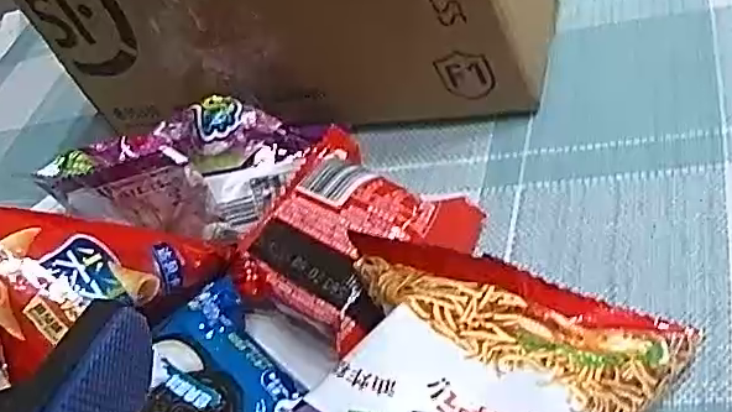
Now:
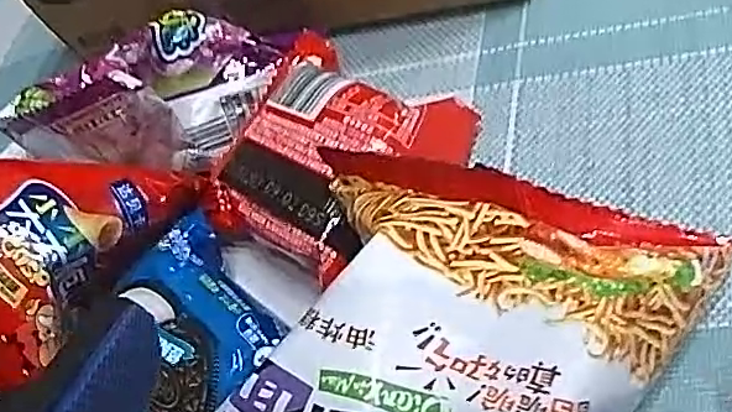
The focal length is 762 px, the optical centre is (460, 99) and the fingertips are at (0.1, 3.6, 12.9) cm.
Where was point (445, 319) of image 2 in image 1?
[453, 376]
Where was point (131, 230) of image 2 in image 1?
[168, 289]
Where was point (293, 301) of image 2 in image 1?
[309, 364]
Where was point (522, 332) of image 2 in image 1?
[516, 390]
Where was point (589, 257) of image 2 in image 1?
[574, 334]
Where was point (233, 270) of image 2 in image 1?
[255, 333]
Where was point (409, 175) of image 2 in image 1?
[424, 259]
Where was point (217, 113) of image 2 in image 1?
[246, 192]
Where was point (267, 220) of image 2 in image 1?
[293, 290]
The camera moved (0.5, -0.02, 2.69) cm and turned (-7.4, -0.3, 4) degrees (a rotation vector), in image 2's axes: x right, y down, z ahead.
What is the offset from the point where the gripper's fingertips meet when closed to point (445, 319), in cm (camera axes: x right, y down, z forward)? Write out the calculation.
Same point in image 1: (453, 376)
Lens distortion: too large to triangulate
Estimated depth ≈ 11.4 cm
Right of the camera = (x − centre x) × depth ÷ focal length = (445 − 460) × 11.4 ÷ 762 = -0.2 cm
Down from the camera = (y − centre y) × depth ÷ focal length = (319 − 99) × 11.4 ÷ 762 = 3.3 cm
Offset = (right, down, depth) − fingertips = (-0.2, 3.3, 11.4) − (0.1, 3.6, 12.9) = (-0.3, -0.3, -1.5) cm
Between the fingers? yes
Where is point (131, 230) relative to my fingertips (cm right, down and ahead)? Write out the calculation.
Same point in image 1: (168, 289)
Lens distortion: noticeable, but triangulation still works here
Without the rotation = (168, 289) rotated by (7.4, 0.3, -4) degrees = (190, 206)
Disparity in x = 190 − 131 = 59 px
Pixels from centre = 190 − 460 = -270 px
Depth = (focal length × move right − pixels from centre × move ahead) ÷ disparity = (762 × 0.5 − (-270) × 2.69) ÷ 59 = (381 − (-726.3)) ÷ 59 = 1107.3 ÷ 59 = 18.8 cm
Right of the camera ≈ -8.8 cm
Down from the camera ≈ 3.5 cm
Offset = (right, down, depth) − fingertips = (-8.8, 3.5, 18.8) − (0.1, 3.6, 12.9) = (-8.9, -0.1, 5.9) cm
Between the fingers? no
